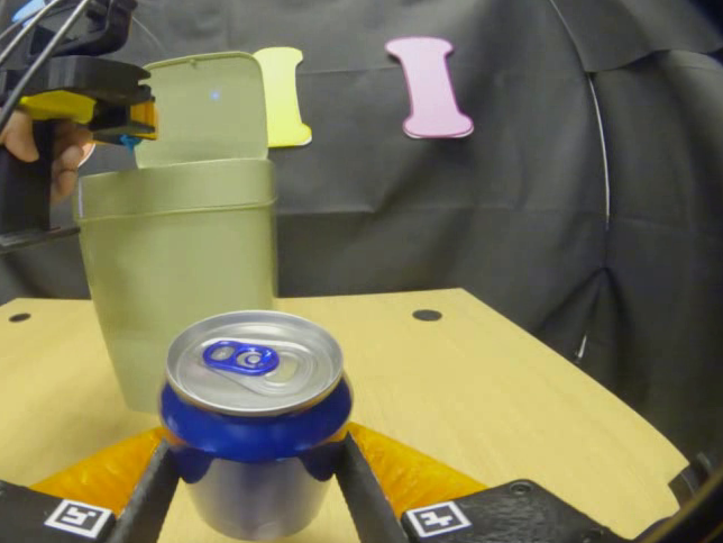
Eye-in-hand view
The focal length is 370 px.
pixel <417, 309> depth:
28.0 inches.
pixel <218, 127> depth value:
16.7 inches.
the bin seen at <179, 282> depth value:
11.8 inches.
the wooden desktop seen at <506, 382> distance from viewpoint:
17.4 inches.
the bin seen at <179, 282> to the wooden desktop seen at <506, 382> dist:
16.9 inches.
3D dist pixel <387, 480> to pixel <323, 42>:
36.8 inches.
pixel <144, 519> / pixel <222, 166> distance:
11.4 inches.
